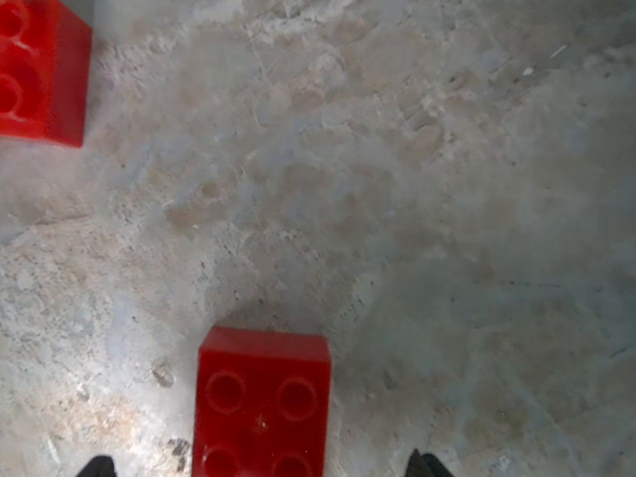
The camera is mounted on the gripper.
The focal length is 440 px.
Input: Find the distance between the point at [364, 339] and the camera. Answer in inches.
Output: Roughly 4.9 in from the viewpoint.
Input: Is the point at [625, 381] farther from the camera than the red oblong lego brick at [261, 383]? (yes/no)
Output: Yes.
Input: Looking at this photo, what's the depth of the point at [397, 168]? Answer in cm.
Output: 12.3 cm, roughly.
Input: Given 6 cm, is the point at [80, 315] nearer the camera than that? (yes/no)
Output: No.
